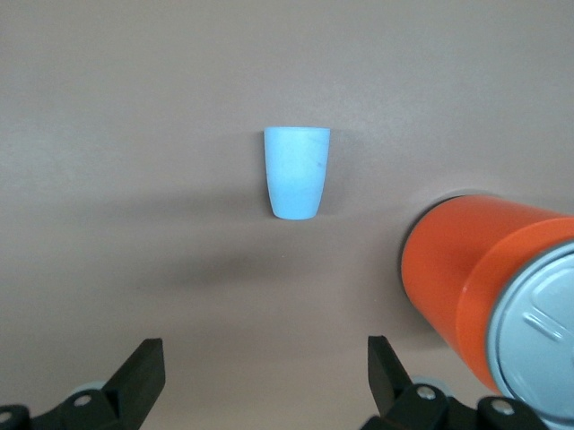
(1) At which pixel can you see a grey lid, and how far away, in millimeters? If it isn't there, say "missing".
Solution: (503, 309), 265 millimetres
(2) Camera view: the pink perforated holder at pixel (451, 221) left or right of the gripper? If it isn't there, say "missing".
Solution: missing
